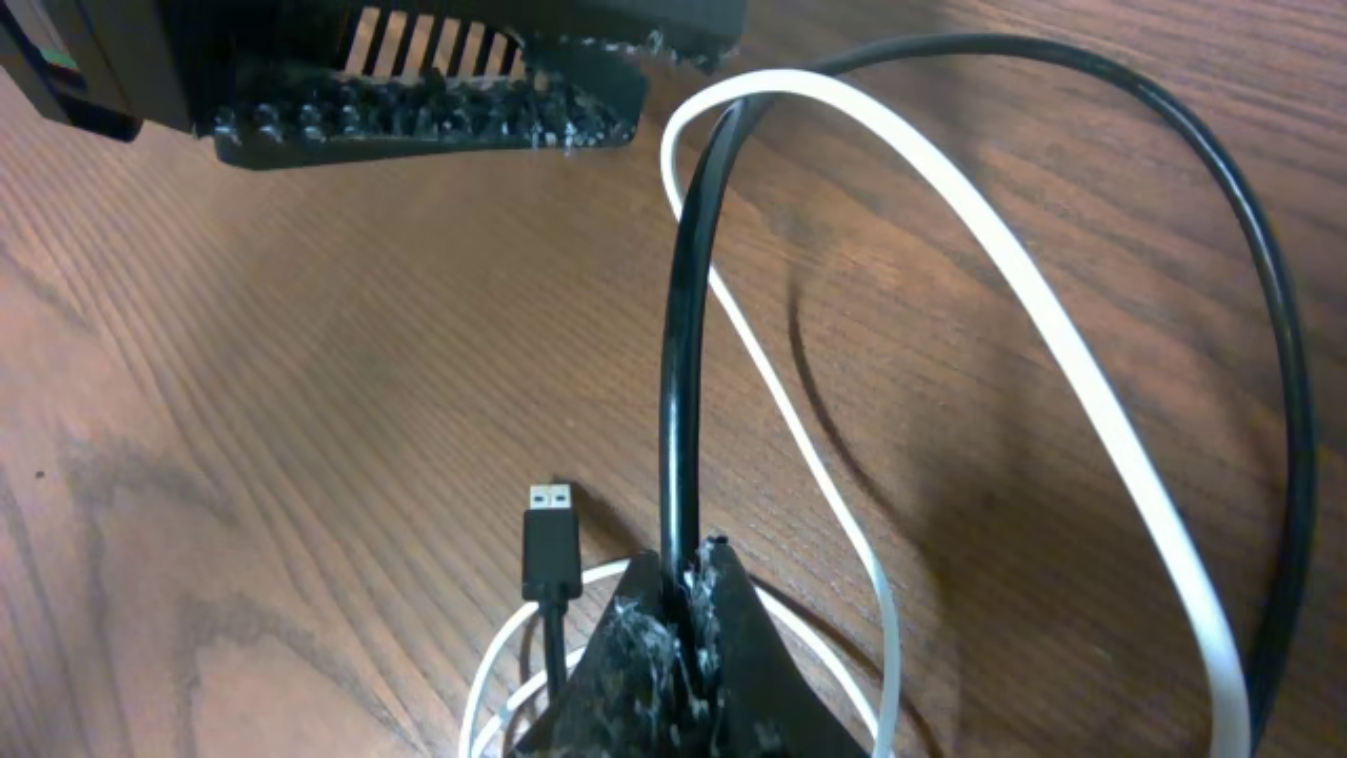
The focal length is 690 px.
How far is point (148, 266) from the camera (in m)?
0.307
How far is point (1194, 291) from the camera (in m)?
0.164
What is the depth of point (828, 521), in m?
0.174
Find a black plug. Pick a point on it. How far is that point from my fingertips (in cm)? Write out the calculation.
Where the fingertips would meet: at (666, 627), depth ≈ 9.5 cm
Black plug: at (554, 586), depth ≈ 16.7 cm
Forward = object depth - fingertip depth = 16.7 - 9.5 = 7.2 cm
Right of the fingertips ≈ -2.7 cm
Down from the fingertips ≈ 1.7 cm
Straight-line distance = √(forward² + right² + down²) = √(7.2² + (-2.7)² + 1.7²) = 7.9 cm
